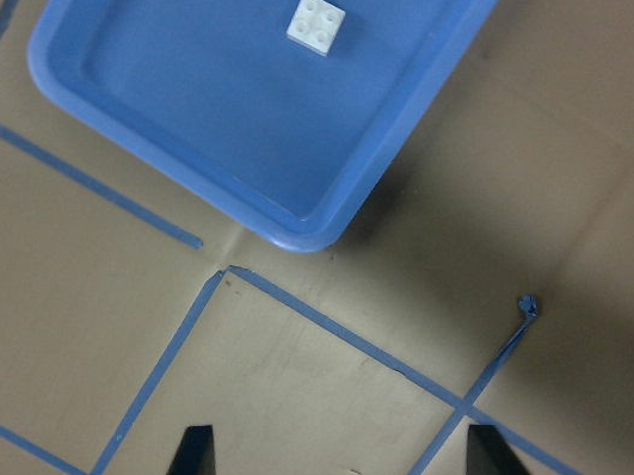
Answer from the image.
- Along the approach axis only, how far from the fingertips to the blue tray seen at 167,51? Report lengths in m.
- 0.287 m
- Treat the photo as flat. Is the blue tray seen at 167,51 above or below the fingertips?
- above
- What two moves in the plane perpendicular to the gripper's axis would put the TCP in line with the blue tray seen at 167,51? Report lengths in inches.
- 4.6 in left and 7.0 in up
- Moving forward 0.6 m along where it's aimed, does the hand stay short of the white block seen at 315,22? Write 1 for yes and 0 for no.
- 0
